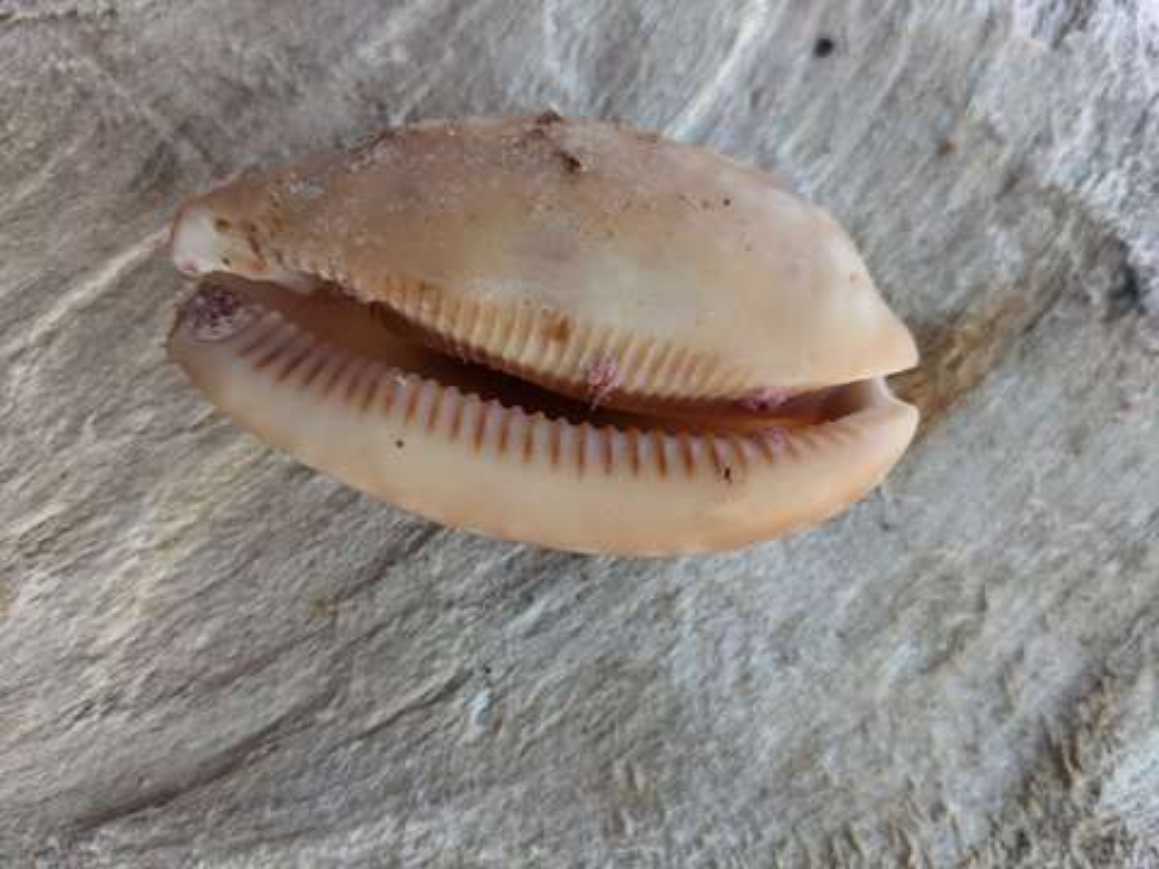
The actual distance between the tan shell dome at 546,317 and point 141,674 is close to six centimetres.
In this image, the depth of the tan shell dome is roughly sixteen centimetres.
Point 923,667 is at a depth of nineteen centimetres.
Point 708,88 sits nineteen centimetres from the camera.
